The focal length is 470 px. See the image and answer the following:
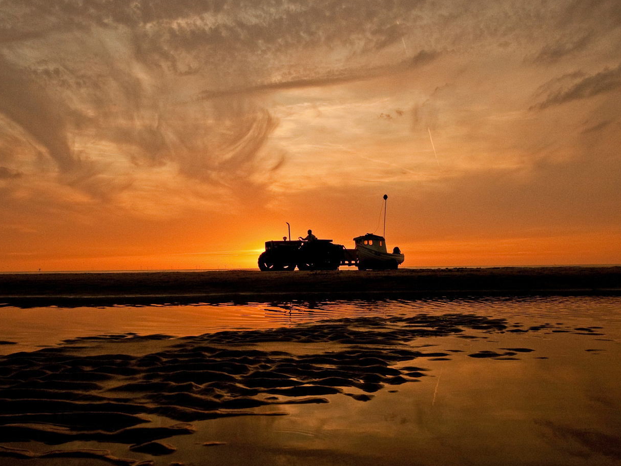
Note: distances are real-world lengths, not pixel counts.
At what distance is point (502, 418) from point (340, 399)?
1.49m

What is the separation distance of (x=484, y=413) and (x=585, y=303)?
14714 mm

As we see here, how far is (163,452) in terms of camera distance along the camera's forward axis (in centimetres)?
332

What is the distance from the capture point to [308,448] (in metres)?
3.48

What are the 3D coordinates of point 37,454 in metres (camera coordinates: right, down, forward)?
(-1.96, 1.60, 3.21)

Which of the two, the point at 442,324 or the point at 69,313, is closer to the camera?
the point at 442,324

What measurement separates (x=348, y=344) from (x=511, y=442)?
4411 mm

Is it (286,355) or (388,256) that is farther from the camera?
(388,256)

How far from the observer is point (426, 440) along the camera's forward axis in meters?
3.65

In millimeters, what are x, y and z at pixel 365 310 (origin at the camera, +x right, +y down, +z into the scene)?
(1618, 2345, 14208)

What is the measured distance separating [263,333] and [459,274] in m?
27.8

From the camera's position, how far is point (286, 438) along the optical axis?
12.1 ft

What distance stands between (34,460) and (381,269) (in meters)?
50.5

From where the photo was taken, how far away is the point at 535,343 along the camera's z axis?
26.6 feet

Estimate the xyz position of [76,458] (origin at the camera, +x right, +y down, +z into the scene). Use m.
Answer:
(-1.65, 1.59, 3.17)

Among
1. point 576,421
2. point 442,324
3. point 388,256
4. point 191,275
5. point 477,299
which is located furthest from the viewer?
point 388,256

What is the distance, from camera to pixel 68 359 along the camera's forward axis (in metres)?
6.47

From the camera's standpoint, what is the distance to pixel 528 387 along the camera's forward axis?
525 cm

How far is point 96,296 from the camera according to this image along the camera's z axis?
20940 mm

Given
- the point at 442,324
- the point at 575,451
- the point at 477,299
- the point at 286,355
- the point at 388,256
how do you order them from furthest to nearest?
the point at 388,256 > the point at 477,299 > the point at 442,324 > the point at 286,355 > the point at 575,451

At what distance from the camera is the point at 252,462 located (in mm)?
3206

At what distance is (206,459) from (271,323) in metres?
7.76

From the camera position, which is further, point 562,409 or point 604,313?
point 604,313
